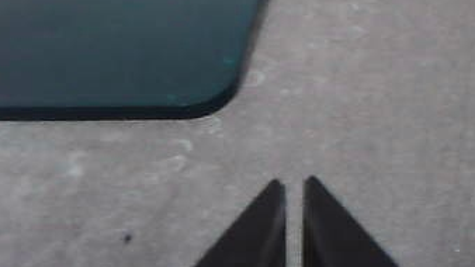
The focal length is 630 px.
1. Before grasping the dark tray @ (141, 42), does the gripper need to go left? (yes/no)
yes
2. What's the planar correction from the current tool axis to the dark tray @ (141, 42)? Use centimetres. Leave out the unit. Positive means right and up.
(-9.3, -6.7)
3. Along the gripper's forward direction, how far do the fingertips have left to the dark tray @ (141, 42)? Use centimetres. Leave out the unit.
26.2
